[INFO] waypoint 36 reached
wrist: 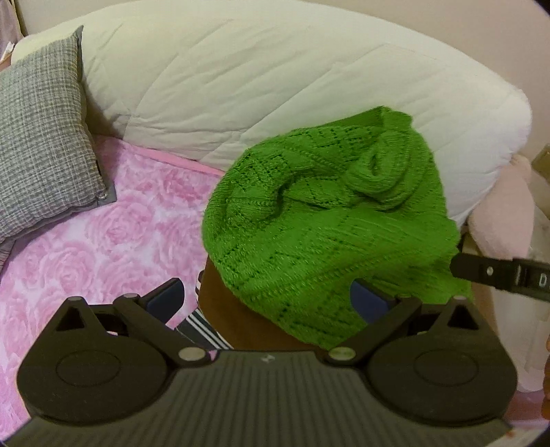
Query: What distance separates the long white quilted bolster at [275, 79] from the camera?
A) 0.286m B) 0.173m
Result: A
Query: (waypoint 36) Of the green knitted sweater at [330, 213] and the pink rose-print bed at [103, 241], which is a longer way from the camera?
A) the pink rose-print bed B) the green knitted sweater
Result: A
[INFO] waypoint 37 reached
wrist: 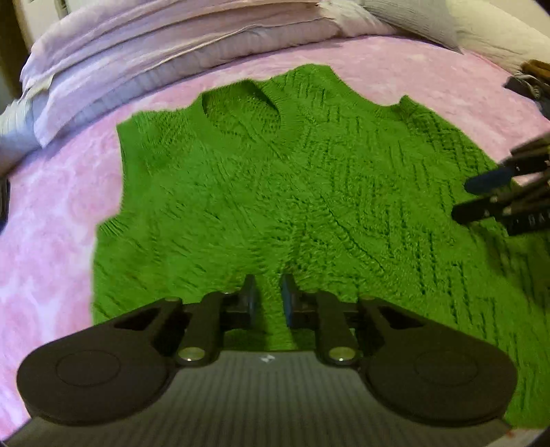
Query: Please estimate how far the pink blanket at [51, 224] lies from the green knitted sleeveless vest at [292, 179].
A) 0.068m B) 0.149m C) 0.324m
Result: C
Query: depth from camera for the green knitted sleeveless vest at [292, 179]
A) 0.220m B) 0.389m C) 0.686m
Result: A
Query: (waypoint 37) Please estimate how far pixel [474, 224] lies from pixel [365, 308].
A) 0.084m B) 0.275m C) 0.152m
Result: C
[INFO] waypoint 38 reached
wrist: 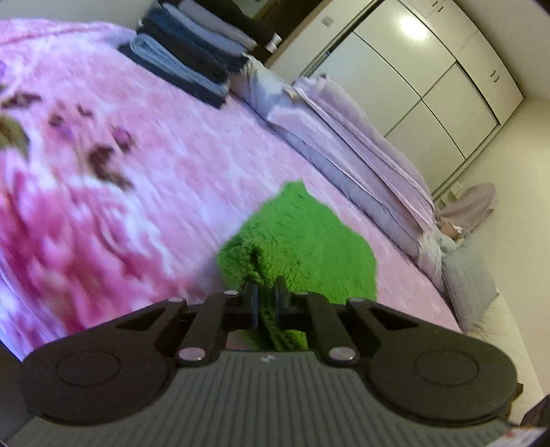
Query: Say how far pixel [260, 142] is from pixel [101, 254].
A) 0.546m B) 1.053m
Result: A
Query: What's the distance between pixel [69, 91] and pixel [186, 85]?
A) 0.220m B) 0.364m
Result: B
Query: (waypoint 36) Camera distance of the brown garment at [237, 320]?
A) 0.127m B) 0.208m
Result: B
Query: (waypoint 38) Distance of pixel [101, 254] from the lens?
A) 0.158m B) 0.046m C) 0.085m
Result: A
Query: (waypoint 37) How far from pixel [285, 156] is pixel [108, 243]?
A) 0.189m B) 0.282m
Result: A
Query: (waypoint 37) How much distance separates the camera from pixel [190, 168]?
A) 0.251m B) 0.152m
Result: A
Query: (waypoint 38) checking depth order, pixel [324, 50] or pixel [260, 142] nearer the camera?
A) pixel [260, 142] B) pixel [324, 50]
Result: A
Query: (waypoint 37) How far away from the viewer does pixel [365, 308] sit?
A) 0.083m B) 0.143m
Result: A
